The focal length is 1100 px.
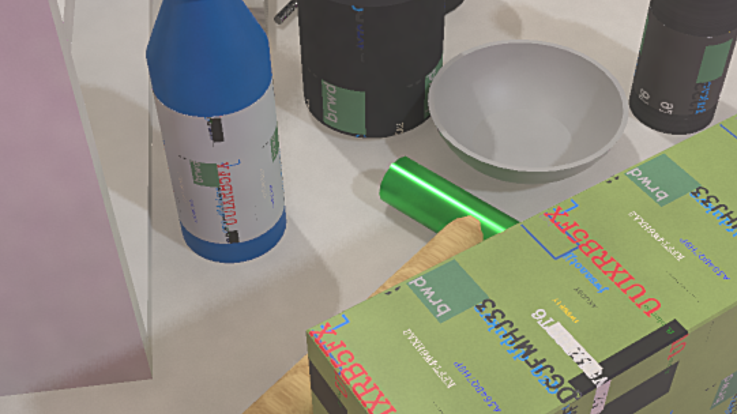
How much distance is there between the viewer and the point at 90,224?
42.9 centimetres

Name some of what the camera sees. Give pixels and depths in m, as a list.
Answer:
- box [605,357]: 0.313 m
- bowl [527,109]: 0.627 m
- jar [371,12]: 0.548 m
- bottle [215,104]: 0.479 m

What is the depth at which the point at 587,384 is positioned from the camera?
1.005 ft

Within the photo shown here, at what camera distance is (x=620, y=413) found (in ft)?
1.081

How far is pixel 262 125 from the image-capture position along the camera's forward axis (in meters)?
0.503

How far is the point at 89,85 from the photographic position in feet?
2.072

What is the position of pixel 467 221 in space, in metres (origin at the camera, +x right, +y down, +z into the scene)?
(0.049, 0.007, 0.538)

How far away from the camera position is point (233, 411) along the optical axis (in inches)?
19.43

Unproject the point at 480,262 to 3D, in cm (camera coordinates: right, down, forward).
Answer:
(3.5, 1.7, 33.8)

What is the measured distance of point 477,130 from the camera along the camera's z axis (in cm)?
61.5

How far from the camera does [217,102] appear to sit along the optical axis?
47.8cm
